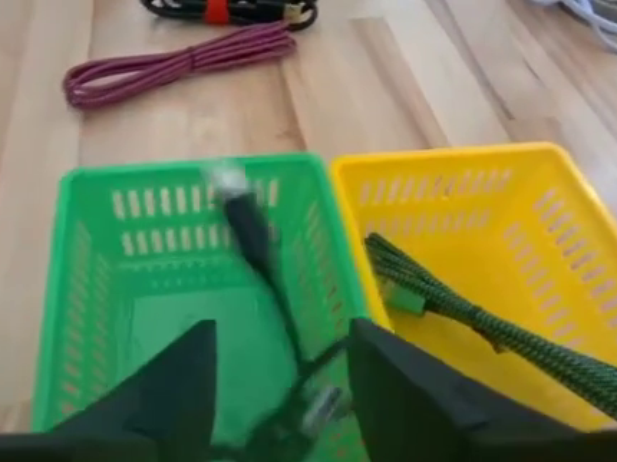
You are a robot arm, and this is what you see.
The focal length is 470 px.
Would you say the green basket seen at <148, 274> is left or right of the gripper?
Left for the green basket seen at <148, 274>.
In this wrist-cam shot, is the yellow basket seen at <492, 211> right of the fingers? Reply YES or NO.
YES
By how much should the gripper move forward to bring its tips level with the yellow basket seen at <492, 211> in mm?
Roughly 136 mm.
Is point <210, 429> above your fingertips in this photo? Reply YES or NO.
NO.
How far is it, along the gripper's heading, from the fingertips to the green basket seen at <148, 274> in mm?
Approx. 118 mm.
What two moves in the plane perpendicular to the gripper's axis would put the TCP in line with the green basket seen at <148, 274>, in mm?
It's 57 mm to the left and 33 mm down in the gripper's frame.
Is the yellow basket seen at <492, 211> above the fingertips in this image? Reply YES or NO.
YES.
